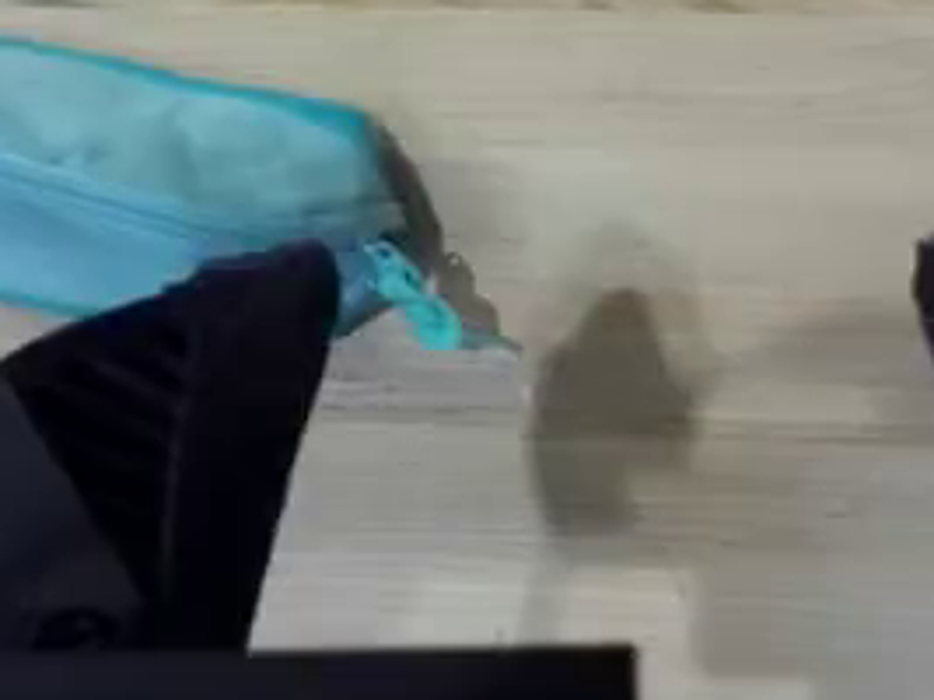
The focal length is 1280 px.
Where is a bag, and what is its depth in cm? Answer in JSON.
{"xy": [22, 173], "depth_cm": 32.7}
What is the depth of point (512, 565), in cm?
39.2
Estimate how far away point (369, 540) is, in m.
0.397
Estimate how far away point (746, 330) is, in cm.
39.9
